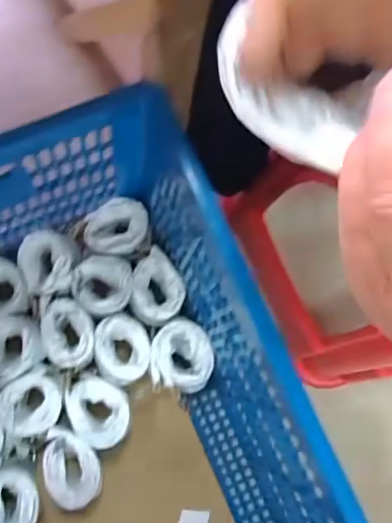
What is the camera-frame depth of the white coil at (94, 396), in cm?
77.7
